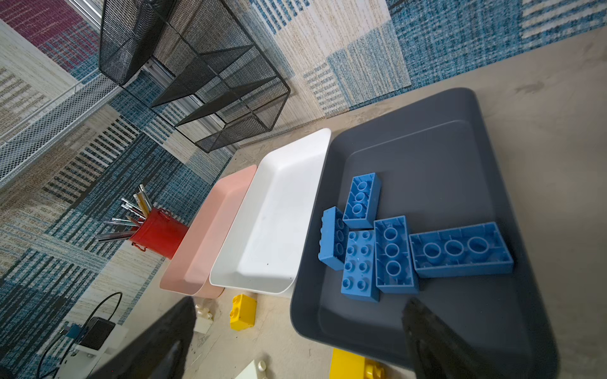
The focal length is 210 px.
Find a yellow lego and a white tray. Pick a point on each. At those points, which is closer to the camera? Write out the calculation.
Yellow lego: at (243, 304), depth ≈ 28.5 cm
White tray: at (258, 259), depth ≈ 35.3 cm
Compare the depths: 28.5 < 35.3
Answer: yellow lego
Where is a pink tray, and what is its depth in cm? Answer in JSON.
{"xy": [184, 279], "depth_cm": 46.9}
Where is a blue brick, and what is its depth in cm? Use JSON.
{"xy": [469, 250], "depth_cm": 17.0}
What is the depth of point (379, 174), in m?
0.299
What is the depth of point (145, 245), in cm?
53.1
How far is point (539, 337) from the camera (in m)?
0.127
